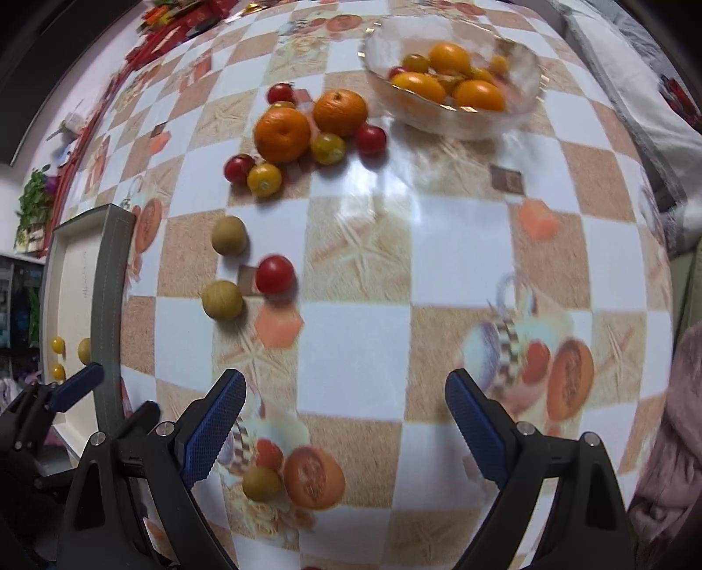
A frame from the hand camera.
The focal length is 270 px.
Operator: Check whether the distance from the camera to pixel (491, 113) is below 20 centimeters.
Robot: Yes.
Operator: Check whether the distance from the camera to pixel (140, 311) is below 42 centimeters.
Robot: Yes.
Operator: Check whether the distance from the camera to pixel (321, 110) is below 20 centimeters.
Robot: Yes.
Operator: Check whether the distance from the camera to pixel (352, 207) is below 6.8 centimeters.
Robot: No.
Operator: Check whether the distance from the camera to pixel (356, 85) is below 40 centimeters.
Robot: Yes.
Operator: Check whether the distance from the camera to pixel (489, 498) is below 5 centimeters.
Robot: No.
